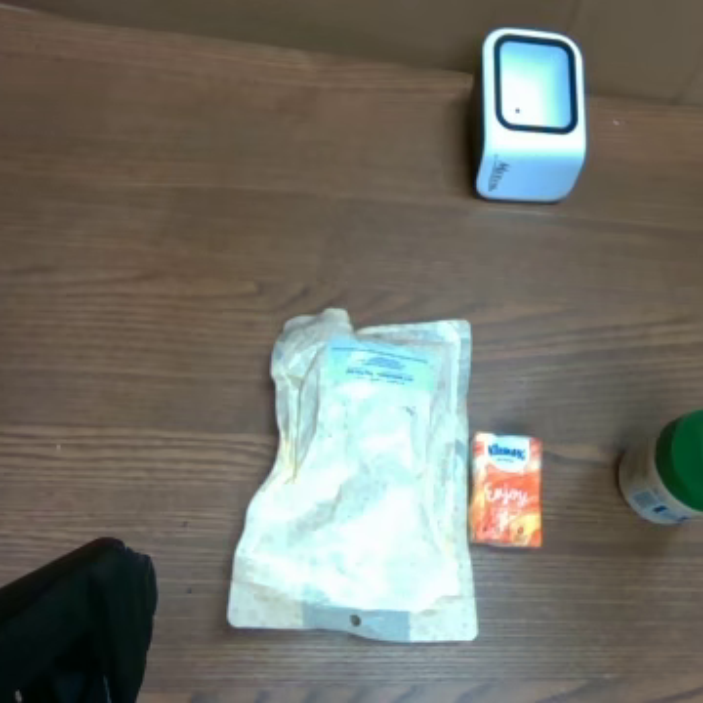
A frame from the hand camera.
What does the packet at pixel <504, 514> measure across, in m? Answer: 0.047 m.
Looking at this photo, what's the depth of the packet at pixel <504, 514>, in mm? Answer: 431 mm.
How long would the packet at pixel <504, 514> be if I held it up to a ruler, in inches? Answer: 2.9 in.
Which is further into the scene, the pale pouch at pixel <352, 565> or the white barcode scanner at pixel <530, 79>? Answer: The white barcode scanner.
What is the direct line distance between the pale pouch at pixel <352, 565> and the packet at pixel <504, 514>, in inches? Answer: 4.2 in.
